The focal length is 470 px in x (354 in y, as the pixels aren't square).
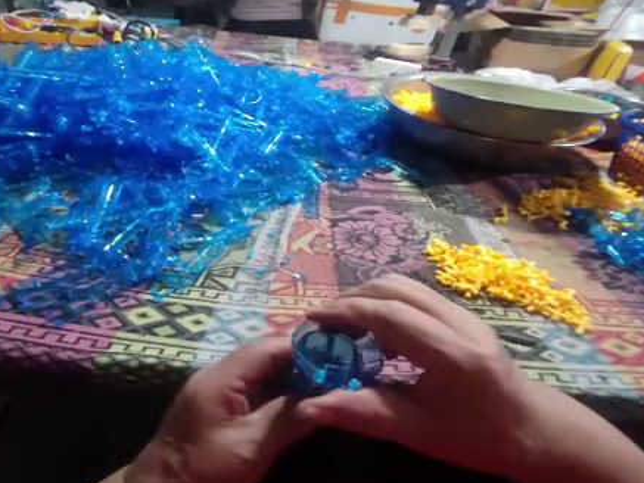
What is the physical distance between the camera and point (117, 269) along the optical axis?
424 millimetres

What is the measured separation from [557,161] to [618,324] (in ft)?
1.514

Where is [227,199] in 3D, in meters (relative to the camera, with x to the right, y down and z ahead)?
(-0.107, -0.062, 0.506)

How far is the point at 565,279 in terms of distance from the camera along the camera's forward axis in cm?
54.7

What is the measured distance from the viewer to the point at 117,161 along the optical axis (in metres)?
0.547

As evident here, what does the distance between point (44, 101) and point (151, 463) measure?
53.4 centimetres

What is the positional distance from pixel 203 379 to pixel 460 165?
627 mm

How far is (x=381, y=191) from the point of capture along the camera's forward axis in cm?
64.4

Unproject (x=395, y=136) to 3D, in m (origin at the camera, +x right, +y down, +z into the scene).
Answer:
(0.119, -0.233, 0.765)

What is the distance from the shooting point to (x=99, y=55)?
0.554 m

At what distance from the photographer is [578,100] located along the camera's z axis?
0.644 meters

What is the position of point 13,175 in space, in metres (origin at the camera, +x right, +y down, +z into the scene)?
(-0.365, -0.103, 0.503)

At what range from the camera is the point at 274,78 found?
71.8cm

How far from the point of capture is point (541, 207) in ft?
2.184

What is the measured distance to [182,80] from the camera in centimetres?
58.7
